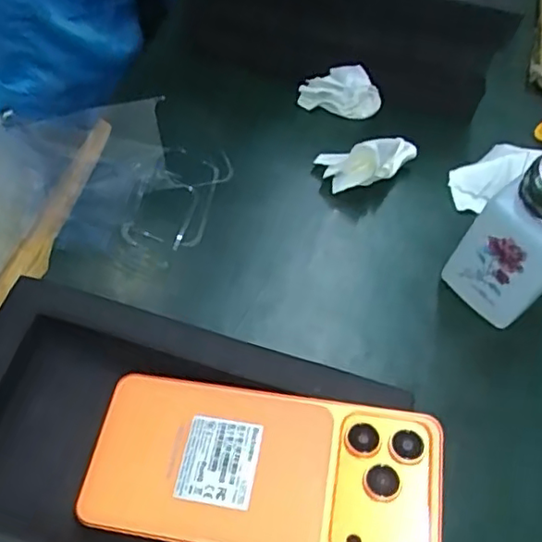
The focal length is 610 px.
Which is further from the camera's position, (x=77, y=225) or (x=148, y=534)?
(x=77, y=225)

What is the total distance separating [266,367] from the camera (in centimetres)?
31.5

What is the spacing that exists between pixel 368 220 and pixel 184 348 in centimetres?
17.7

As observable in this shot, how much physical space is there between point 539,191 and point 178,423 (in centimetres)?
21.8

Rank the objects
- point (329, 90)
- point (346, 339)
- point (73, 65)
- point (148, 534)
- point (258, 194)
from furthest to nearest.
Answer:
point (73, 65)
point (329, 90)
point (258, 194)
point (346, 339)
point (148, 534)

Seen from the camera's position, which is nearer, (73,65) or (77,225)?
(77,225)

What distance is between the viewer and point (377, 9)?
15.47 inches

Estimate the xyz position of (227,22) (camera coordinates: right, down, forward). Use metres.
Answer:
(-0.031, -0.175, 0.428)

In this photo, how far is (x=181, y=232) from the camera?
389 mm

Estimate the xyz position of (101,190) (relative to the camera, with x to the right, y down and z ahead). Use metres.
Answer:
(-0.112, -0.053, 0.399)

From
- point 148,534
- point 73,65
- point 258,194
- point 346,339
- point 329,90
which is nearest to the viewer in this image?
point 148,534

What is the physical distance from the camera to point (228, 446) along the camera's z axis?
0.956 ft

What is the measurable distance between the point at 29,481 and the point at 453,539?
211 mm

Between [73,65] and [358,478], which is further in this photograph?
[73,65]

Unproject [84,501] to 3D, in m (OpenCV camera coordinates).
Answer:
(-0.085, 0.105, 0.278)

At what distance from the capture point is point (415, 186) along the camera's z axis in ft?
1.460

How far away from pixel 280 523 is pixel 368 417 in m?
0.064

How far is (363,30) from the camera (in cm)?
40.4

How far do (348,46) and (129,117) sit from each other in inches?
6.35

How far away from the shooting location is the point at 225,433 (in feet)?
0.967

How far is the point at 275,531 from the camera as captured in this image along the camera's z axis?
269 millimetres

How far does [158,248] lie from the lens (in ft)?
1.242

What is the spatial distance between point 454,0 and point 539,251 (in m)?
0.182
